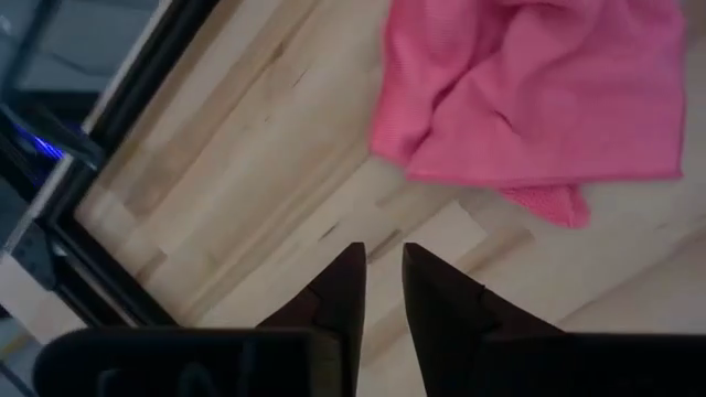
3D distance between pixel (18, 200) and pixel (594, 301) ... 544 millimetres
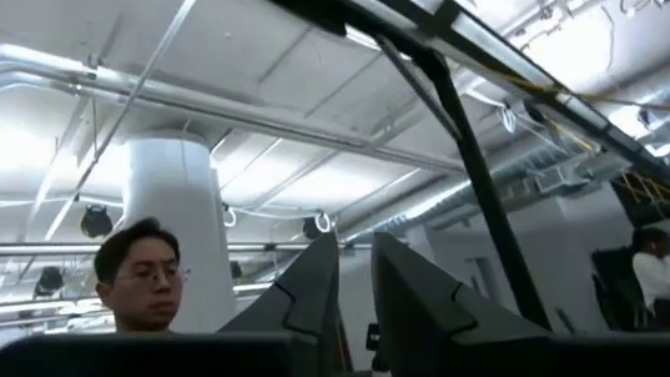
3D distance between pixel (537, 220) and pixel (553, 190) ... 428 millimetres
